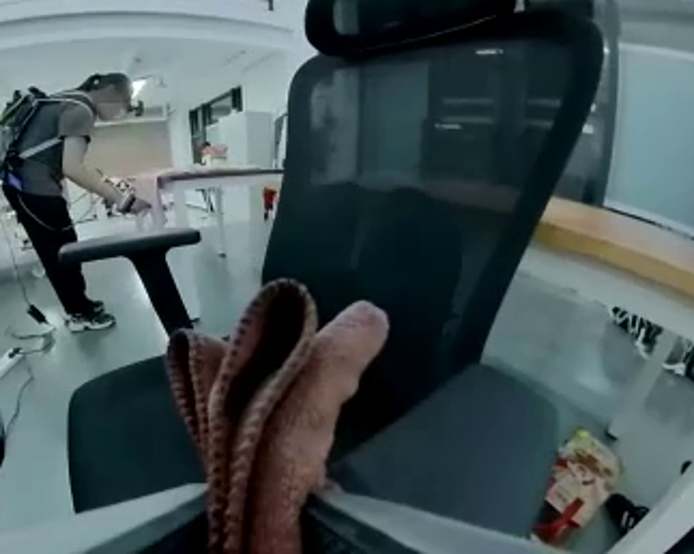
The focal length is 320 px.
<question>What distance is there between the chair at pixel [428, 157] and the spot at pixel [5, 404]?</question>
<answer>about 160.3 cm</answer>
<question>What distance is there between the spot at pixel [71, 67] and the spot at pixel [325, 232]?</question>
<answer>about 501.4 cm</answer>
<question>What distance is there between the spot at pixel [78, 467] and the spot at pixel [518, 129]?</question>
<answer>about 69.4 cm</answer>
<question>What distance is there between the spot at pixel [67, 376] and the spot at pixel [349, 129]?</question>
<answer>about 143.4 cm</answer>
